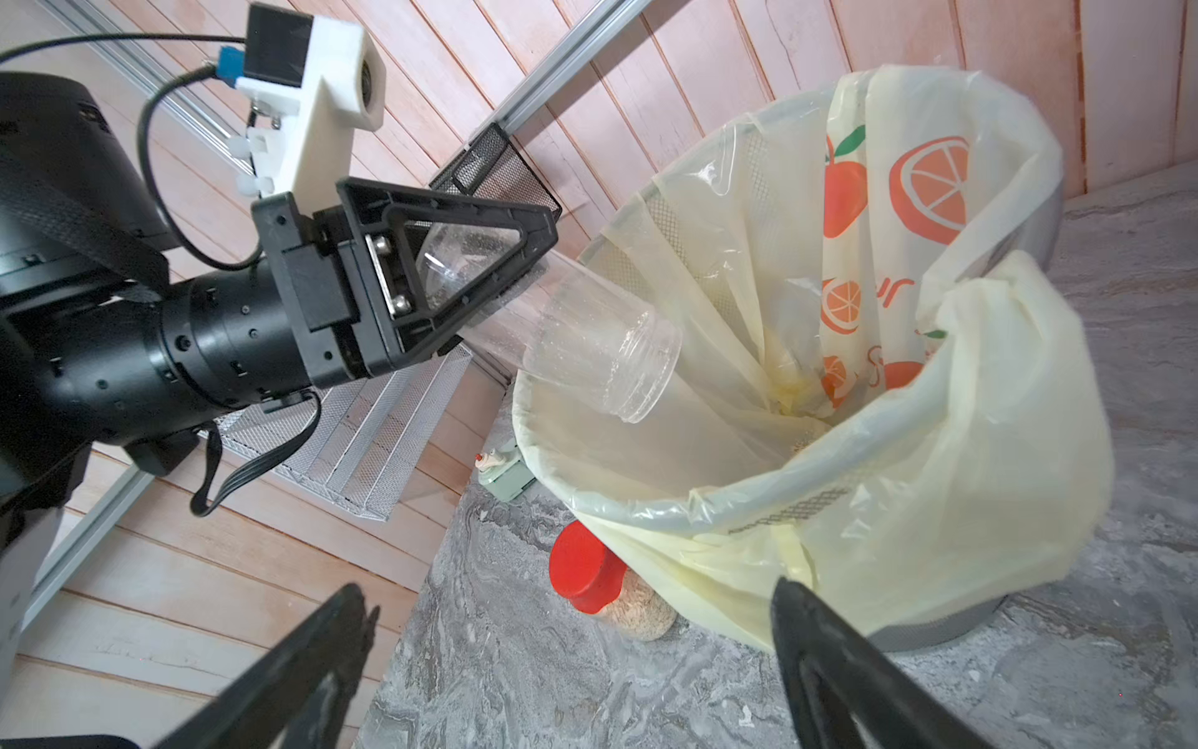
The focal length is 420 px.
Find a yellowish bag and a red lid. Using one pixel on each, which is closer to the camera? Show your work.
Yellowish bag: at (933, 505), depth ~ 11.7 cm
Red lid: at (584, 565), depth ~ 36.2 cm
Depths: 11.7 < 36.2
Closer: yellowish bag
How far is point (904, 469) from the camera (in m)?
0.12
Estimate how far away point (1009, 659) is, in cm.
26.6
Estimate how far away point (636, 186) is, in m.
0.57
